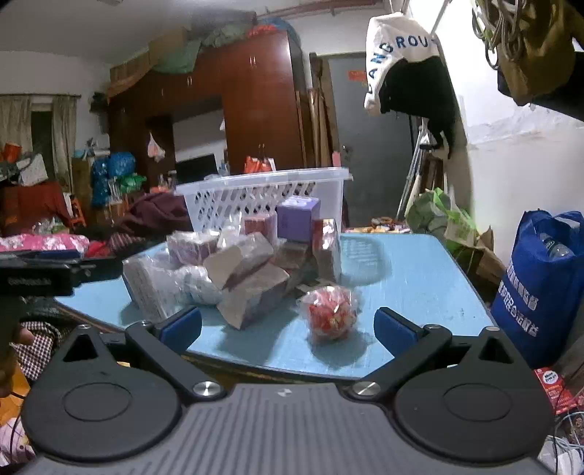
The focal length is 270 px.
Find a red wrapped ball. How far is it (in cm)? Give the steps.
Pixel: (330, 314)
Edges: (306, 317), (358, 306)
Size in the image = √((358 − 306)² + (317 − 306)²) = 53 px
Real size ≈ 4.3 cm
Depth = focal length × real size ÷ size in the image = 270 × 4.3 ÷ 53 = 21.9 cm
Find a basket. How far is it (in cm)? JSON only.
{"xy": [263, 193], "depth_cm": 39.1}
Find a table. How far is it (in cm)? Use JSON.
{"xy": [402, 270], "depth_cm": 33.8}
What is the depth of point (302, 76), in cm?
258.1
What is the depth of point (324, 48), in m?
2.576
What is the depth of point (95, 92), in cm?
288.3
